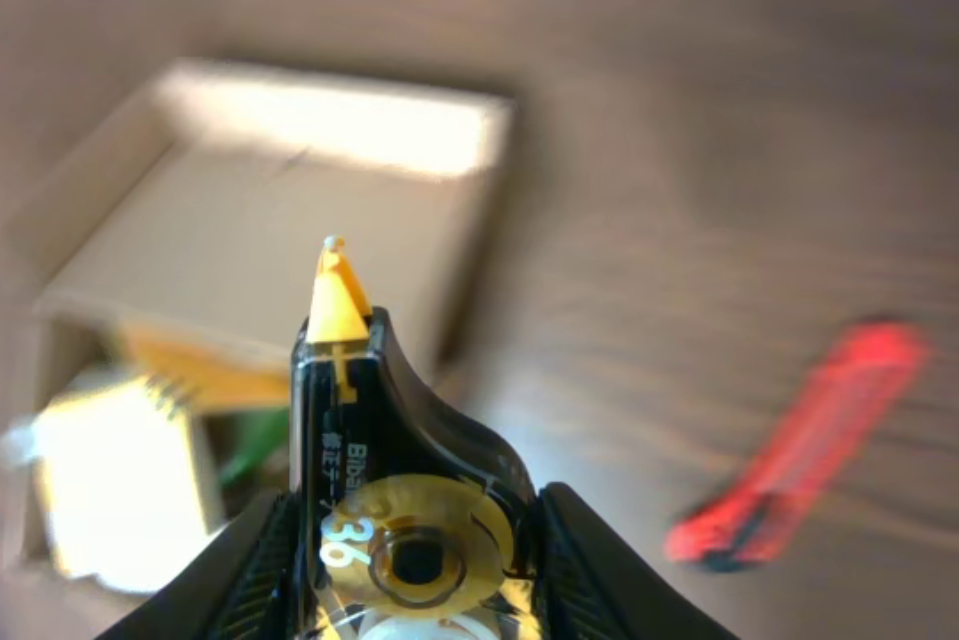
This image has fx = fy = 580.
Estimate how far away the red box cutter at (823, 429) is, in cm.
28.3
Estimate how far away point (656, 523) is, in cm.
30.5
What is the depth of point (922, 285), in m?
0.266
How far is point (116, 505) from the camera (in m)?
0.267
